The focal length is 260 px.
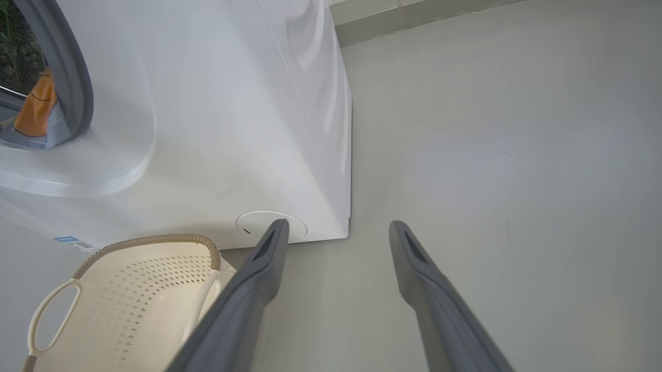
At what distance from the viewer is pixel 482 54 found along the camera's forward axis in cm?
59.2

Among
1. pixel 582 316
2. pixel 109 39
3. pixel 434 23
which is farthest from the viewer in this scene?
pixel 434 23

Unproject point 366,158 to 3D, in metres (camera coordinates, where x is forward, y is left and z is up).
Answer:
(0.508, -0.073, 0.050)

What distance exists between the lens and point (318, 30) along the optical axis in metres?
0.365

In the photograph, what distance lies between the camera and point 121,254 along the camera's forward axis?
1.276 ft

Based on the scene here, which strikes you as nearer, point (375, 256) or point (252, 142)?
point (252, 142)

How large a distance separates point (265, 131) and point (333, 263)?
25.4cm

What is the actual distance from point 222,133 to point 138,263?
0.328 m

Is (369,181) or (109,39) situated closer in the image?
(109,39)

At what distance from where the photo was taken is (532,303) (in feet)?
0.966

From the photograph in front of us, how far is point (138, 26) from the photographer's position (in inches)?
6.25

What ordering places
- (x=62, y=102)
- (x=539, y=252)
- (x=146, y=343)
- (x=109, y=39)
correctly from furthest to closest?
(x=146, y=343)
(x=539, y=252)
(x=62, y=102)
(x=109, y=39)

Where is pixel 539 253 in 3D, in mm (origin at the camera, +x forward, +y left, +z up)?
(322, -273, -92)

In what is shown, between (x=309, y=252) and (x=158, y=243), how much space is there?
224 mm

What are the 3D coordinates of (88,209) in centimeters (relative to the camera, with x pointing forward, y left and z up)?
(35.7, 35.4, -3.8)

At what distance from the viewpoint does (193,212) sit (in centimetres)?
35.0

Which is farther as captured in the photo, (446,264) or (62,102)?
(446,264)

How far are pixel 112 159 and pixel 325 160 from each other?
0.253m

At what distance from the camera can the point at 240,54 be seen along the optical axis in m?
0.172

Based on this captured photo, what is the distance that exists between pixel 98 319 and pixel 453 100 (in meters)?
0.754

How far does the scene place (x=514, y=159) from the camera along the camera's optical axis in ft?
1.347

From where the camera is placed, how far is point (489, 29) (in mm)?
642

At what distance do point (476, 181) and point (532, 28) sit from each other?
0.489 metres
